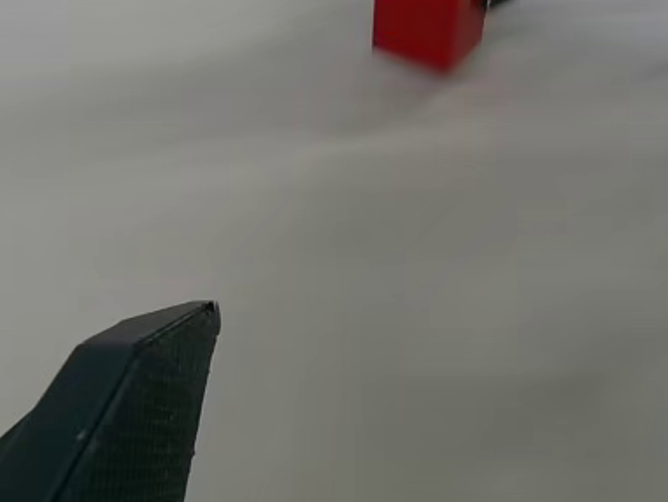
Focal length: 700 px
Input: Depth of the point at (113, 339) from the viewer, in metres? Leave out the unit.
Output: 0.081
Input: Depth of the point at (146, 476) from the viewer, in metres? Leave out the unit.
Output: 0.075
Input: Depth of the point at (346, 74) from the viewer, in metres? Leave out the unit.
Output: 0.268
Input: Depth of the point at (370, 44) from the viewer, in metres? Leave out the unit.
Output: 0.284
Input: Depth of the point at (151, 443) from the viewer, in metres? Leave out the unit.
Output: 0.077
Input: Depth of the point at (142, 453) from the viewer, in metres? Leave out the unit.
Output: 0.074
